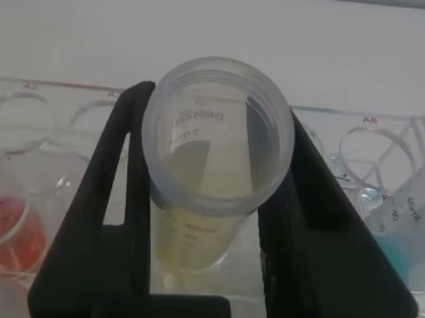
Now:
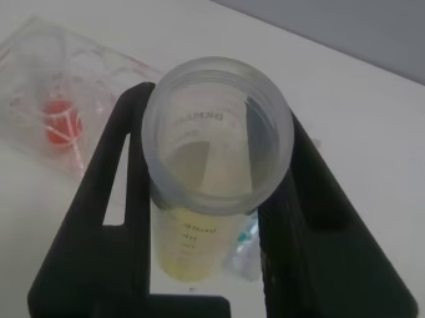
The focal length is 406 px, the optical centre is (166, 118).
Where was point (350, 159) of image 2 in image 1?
[401, 122]
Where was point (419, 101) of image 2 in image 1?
out of view
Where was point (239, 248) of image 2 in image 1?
hidden
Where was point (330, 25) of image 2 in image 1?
out of view
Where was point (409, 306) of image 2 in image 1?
on the gripper
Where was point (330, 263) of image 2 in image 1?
on the gripper
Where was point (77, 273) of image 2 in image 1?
on the gripper
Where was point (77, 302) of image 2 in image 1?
on the gripper
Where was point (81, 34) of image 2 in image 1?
out of view
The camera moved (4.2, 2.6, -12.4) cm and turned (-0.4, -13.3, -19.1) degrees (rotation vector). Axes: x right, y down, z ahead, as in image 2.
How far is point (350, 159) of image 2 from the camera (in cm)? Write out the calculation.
Match in image 1: (401, 122)
Lens distortion: small
Corrected for the turn = (401, 122) rotated by (0.4, 13.3, 19.1) degrees = (529, 228)
Shift in x = 529 - 350 = 179 px
Pixels from centre = 529 - 166 = 363 px
Depth = (focal length * move right - pixels from centre * move ahead) / shift = (406 * 4.2 - 363 * (-12.4)) / 179 = (1705.2 - (-4501.2)) / 179 = 6206.4 / 179 = 34.7 cm
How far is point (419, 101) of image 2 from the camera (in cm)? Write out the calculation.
Match in image 1: out of view, so can't triangulate
Depth ≈ 38.7 cm
